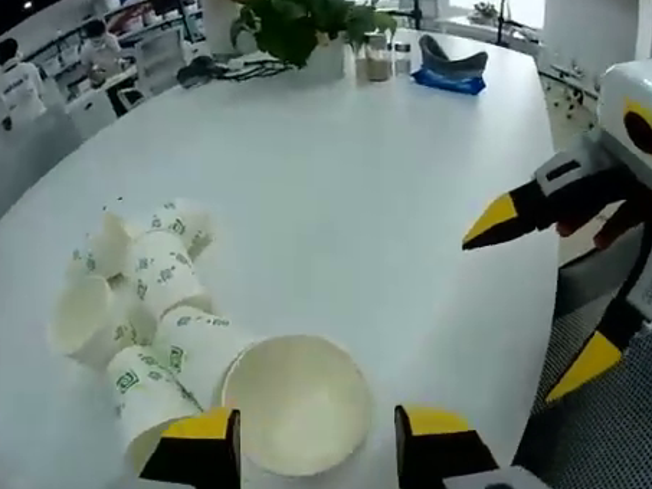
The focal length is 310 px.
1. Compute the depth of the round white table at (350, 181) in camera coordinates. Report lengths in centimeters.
About 38.0 cm.
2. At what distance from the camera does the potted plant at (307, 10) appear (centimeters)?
About 52.6 cm.
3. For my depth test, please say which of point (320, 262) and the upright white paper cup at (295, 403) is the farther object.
Point (320, 262).
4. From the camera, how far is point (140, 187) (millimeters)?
About 441 mm.
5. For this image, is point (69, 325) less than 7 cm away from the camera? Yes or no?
No.
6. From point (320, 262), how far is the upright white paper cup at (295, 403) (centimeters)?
About 17.1 cm.
